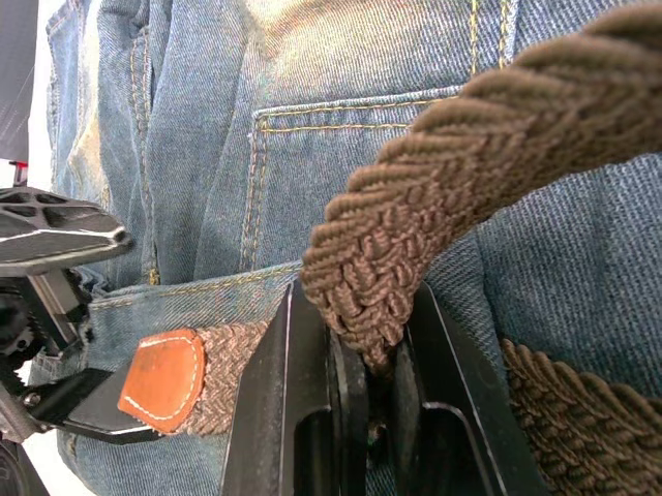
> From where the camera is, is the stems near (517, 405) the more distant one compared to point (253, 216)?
No stems in view.
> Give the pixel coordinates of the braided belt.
(433, 207)
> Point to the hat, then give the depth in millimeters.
Not in this picture.
